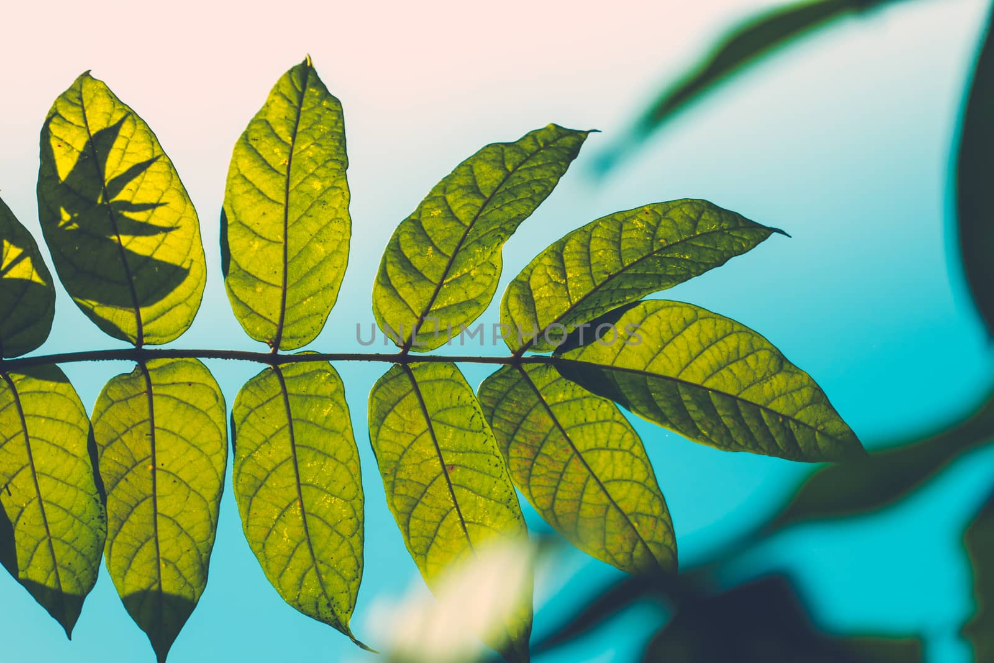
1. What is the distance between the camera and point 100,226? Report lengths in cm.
Maybe 15.4 cm.
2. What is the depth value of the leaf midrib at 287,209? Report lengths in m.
Approximately 0.161 m.
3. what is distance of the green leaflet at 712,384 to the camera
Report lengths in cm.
Roughly 15.9 cm.
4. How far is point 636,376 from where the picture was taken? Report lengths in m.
About 0.163 m.
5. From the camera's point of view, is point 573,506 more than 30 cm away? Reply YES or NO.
NO
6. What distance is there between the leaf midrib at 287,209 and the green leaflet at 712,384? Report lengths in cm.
Estimated: 10.7 cm.
